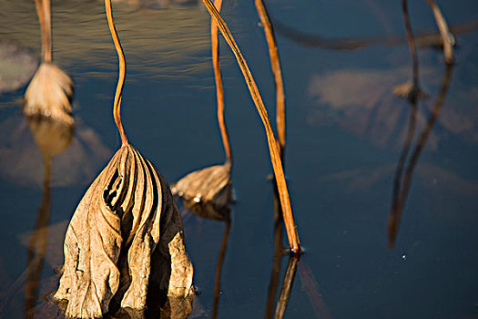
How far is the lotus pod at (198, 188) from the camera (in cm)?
460.2
